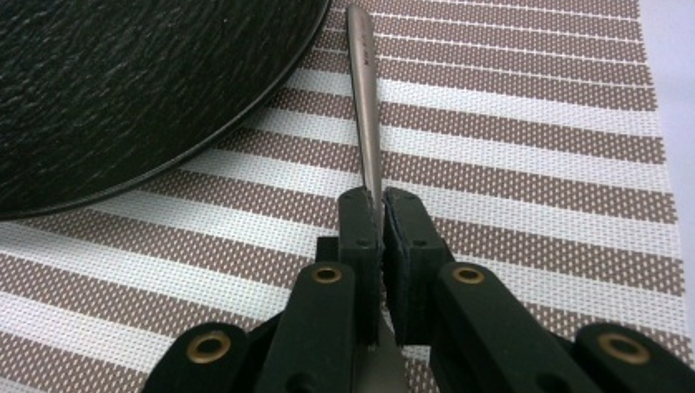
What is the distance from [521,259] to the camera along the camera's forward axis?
114mm

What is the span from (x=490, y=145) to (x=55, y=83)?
0.18 metres

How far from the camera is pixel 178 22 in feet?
0.52

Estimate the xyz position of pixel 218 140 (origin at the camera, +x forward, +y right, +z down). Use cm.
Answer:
(11.4, -4.1, -1.8)

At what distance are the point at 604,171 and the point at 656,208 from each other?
1.9 centimetres

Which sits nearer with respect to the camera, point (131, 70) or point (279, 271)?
point (279, 271)

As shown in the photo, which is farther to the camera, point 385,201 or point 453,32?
point 453,32

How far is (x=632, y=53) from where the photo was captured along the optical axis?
0.15 m

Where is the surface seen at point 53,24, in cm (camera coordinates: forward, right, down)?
(16.4, -13.5, -8.0)

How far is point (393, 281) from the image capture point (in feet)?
0.26

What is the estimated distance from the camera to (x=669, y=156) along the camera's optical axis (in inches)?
4.97

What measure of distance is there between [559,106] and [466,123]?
37 millimetres

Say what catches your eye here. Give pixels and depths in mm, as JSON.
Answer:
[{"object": "fork", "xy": [365, 113], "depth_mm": 128}]

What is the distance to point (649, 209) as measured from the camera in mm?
119

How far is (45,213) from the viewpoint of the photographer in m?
0.11

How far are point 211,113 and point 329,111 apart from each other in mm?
45

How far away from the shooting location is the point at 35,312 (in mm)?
116

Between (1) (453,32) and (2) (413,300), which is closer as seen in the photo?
(2) (413,300)
